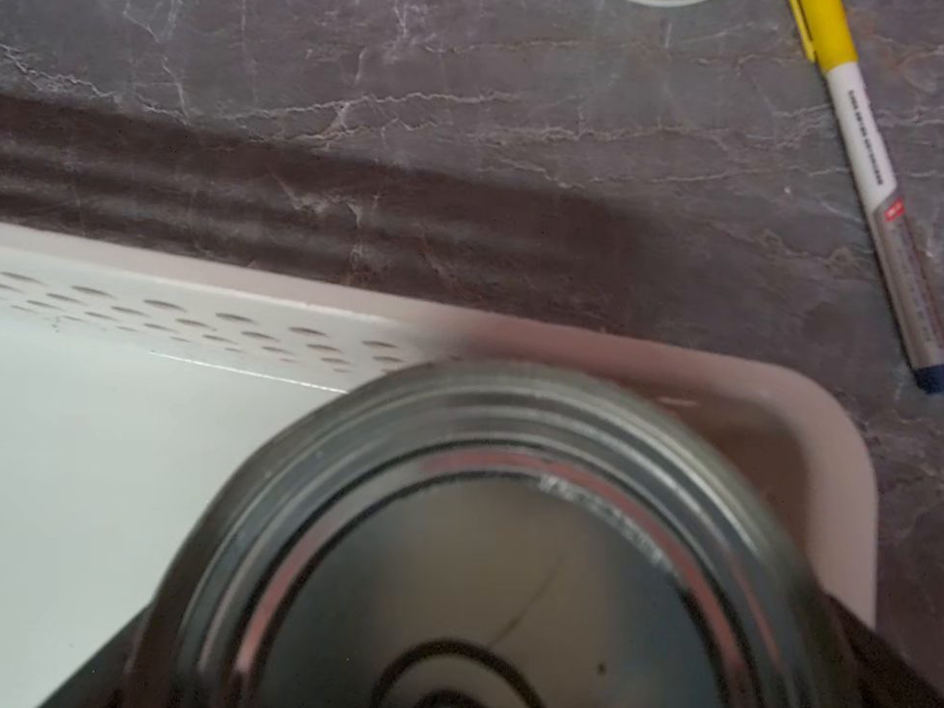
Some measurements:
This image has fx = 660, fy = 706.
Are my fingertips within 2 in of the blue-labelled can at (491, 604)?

yes

